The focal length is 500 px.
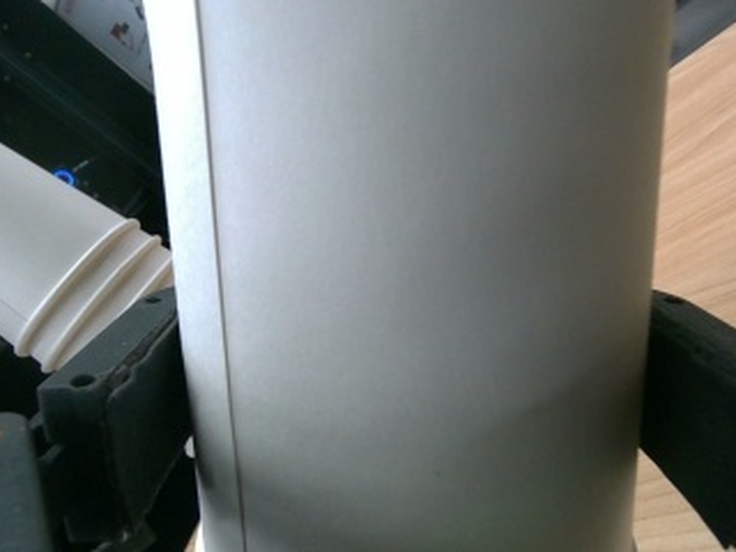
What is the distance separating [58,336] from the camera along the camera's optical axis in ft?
0.742

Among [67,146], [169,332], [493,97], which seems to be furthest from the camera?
[67,146]

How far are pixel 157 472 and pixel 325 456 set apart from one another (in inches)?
1.12

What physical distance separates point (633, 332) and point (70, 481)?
77mm

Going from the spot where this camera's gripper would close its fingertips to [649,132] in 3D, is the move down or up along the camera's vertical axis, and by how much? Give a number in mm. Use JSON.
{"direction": "up", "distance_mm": 24}

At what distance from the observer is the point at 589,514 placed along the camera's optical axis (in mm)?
70

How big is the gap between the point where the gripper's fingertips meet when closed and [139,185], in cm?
181.2

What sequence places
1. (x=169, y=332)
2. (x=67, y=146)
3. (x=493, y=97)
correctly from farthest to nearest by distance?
(x=67, y=146), (x=169, y=332), (x=493, y=97)

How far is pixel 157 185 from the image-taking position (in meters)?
1.740

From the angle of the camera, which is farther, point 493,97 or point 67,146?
point 67,146

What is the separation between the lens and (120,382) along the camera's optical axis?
6.5cm

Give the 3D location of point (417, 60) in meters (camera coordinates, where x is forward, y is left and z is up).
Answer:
(0.052, -0.005, 0.022)

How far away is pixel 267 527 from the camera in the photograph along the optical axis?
69 mm

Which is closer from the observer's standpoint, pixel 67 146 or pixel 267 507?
pixel 267 507

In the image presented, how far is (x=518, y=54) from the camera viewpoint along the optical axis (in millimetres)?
52

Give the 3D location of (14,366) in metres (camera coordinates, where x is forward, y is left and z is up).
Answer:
(1.235, 0.885, -0.228)

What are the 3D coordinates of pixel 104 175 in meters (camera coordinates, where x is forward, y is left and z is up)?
(1.673, 0.890, 0.339)

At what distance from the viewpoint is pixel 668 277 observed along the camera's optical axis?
272mm

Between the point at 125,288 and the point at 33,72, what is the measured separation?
1954 mm

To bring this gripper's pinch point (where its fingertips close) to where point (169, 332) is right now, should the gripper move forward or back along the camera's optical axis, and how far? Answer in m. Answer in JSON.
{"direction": "back", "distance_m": 0.036}

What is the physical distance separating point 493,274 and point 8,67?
7.105ft

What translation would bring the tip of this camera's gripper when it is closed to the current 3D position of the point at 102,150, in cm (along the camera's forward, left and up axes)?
(160.3, 92.9, 44.2)

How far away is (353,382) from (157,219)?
5.911 ft

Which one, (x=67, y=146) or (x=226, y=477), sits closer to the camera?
(x=226, y=477)

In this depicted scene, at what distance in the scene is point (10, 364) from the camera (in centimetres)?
123.1

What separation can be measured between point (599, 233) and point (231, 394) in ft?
0.167

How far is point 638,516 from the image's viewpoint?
0.675 ft
